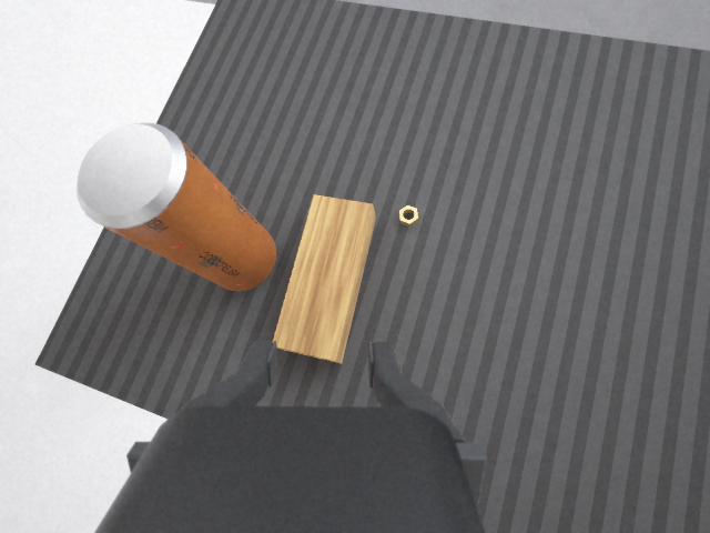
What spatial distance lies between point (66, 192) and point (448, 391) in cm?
35.2

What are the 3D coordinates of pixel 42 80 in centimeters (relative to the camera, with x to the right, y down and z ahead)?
(-30.1, -17.9, 38.5)

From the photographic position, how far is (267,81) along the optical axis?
34.8 centimetres

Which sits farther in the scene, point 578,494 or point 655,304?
point 655,304

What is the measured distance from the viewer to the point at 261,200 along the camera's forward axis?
316 millimetres

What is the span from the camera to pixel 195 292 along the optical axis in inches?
11.86

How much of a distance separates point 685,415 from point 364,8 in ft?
1.275

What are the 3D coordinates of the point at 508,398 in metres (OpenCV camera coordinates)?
(0.097, 0.083, 0.252)

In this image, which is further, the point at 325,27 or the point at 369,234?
the point at 325,27

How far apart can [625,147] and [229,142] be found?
12.01 inches

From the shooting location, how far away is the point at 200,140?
340 millimetres

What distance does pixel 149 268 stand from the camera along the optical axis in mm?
312

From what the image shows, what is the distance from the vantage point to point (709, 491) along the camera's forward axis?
22.5cm

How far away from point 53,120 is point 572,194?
450 mm

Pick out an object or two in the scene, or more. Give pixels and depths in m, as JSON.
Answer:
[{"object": "can", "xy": [173, 207], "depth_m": 0.176}, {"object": "block", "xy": [326, 279], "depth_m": 0.263}, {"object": "nut", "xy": [405, 211], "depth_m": 0.292}]

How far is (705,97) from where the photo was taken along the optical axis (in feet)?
0.953

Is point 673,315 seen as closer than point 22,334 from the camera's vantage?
Yes

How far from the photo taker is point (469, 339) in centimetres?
26.5
